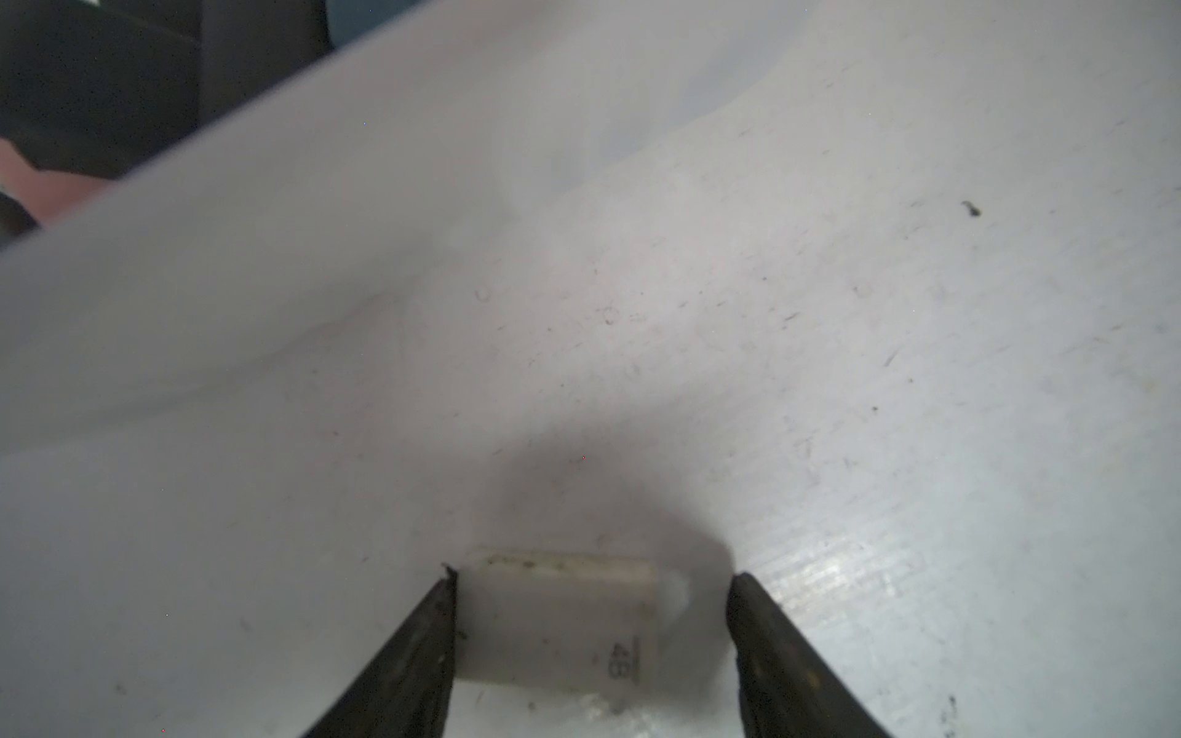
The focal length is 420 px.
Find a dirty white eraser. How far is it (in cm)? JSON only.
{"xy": [555, 616], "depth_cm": 8.7}
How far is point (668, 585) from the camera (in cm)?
9.4
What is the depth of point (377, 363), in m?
0.099
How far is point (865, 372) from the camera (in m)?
0.089
